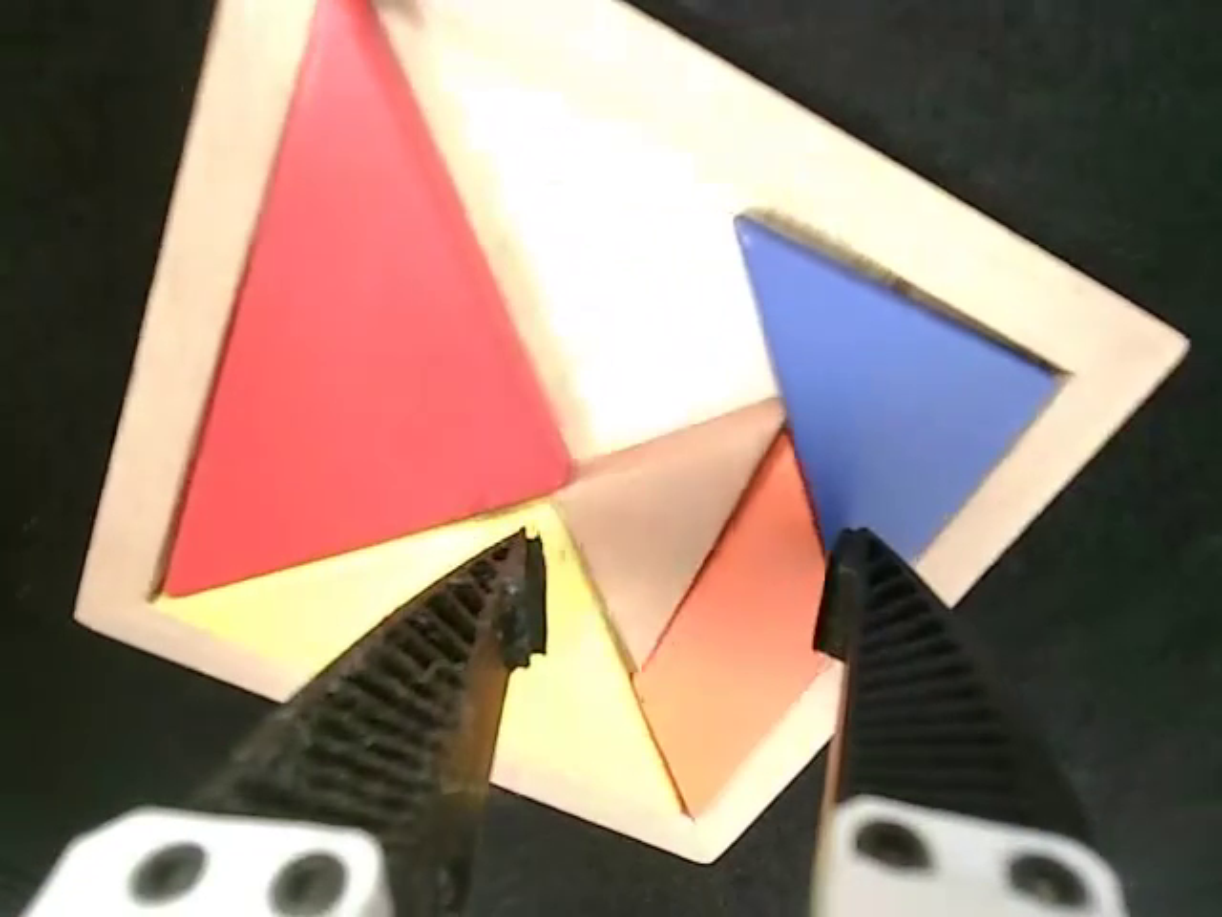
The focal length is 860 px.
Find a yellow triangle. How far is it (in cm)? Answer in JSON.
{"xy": [575, 746], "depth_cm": 15.2}
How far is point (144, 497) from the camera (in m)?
0.131
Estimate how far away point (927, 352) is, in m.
0.115
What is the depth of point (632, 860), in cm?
17.2
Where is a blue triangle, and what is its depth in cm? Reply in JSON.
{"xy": [905, 402], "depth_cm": 11.9}
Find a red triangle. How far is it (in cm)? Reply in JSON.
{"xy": [379, 411], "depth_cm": 12.3}
